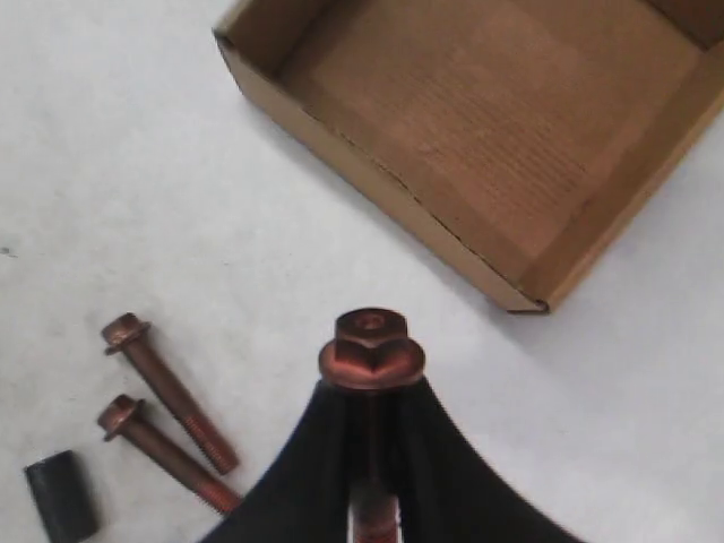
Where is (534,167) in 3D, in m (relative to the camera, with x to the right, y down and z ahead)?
(0.066, -0.031, 0.220)

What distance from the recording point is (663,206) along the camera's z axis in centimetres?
22.3

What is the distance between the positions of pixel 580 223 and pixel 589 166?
1.10 inches

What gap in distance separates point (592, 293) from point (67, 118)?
0.214m

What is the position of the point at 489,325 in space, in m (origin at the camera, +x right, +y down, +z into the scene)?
(0.048, 0.031, 0.220)

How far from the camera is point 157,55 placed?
21.3 cm

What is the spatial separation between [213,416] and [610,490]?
0.158 m

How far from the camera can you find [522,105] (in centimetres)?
22.1

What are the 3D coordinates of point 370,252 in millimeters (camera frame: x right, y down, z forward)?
(1, 2, 218)

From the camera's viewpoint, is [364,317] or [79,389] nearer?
[364,317]

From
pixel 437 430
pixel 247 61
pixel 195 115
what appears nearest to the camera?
pixel 437 430

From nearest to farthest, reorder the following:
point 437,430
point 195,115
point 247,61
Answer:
point 437,430
point 247,61
point 195,115

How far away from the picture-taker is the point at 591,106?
0.732ft

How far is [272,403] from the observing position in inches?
8.49

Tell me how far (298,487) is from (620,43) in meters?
0.217

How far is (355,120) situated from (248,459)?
5.42 inches

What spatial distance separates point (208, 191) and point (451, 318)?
0.350 ft

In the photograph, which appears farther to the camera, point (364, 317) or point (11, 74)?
point (11, 74)

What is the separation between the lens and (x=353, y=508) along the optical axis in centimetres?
10.3

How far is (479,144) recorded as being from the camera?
0.720 ft

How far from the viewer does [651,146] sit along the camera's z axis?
20.5 cm

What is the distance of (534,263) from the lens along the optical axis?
0.218m
